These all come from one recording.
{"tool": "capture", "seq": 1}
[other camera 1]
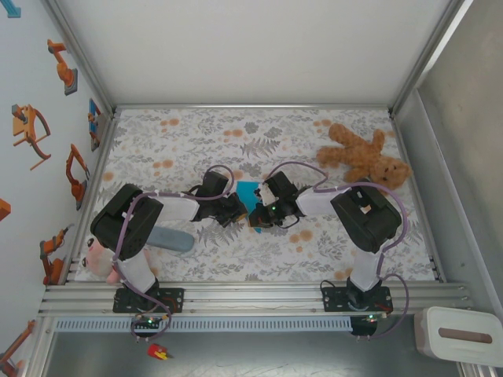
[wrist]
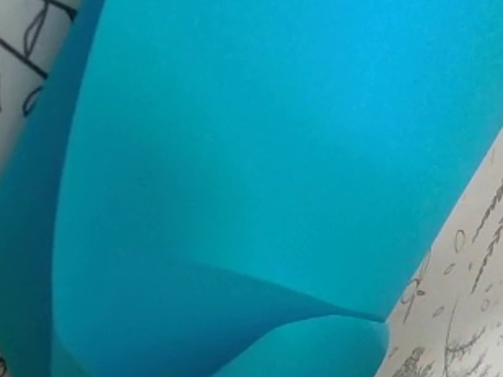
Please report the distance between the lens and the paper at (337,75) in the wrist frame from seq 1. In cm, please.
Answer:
8.7
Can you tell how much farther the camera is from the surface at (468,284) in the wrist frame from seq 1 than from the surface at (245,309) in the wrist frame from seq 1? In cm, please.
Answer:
9.2
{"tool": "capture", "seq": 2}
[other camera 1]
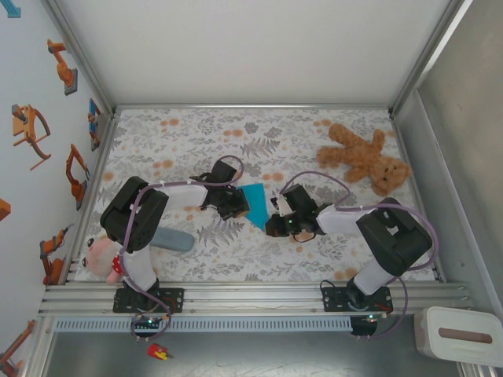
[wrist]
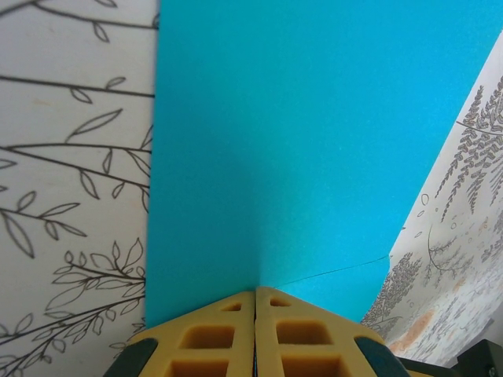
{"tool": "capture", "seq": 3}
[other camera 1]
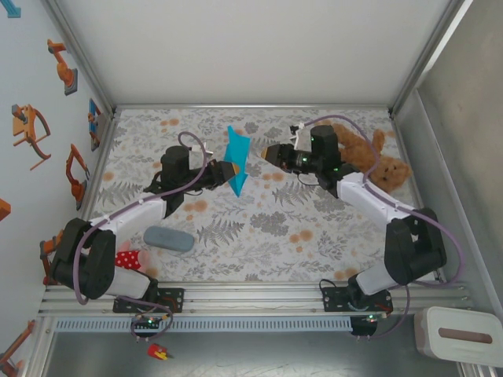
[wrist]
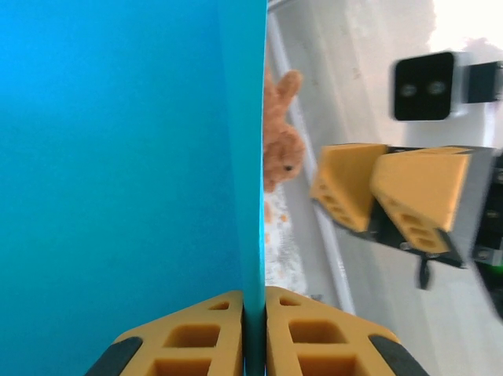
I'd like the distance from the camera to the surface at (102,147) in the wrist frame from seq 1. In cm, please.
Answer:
6.1
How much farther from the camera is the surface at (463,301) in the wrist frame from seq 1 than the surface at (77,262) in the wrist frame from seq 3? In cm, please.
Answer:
7.2
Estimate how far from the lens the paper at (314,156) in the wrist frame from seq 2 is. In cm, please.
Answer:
8.2
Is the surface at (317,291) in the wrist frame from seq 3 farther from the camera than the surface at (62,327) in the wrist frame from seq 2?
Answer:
Yes
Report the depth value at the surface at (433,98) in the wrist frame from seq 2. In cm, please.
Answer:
10.3
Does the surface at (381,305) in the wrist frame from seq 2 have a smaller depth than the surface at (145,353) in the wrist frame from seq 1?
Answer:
No
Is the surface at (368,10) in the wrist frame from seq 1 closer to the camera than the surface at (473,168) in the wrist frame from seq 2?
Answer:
Yes
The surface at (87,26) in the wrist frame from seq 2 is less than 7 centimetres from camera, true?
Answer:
Yes
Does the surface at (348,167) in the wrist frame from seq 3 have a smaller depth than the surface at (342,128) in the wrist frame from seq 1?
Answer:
No
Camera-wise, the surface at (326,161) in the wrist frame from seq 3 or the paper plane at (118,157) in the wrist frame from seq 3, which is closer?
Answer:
paper plane at (118,157) in the wrist frame from seq 3
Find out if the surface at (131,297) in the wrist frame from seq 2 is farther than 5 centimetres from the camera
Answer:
Yes
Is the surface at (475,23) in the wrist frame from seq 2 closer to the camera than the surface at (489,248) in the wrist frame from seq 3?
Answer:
Yes
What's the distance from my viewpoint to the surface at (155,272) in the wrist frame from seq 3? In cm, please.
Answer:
11.3
